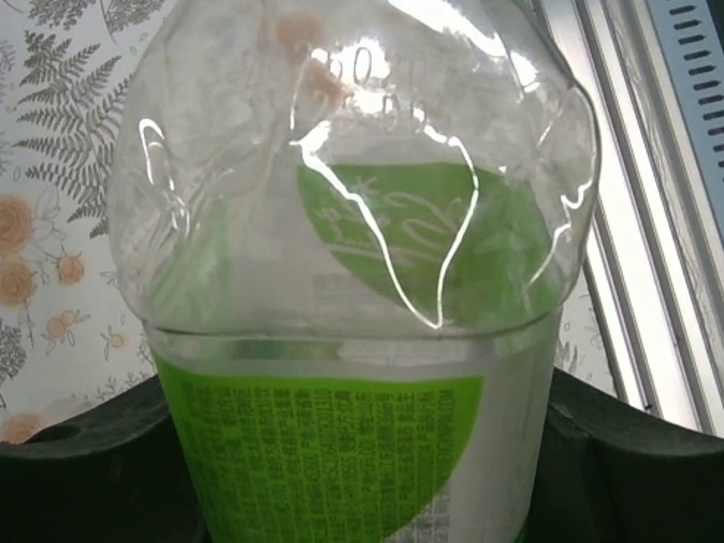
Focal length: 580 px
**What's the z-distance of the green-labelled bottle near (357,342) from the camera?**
2.4 inches

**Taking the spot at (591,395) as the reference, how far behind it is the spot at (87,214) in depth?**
11.6 inches

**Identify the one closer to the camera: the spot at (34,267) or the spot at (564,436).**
the spot at (564,436)

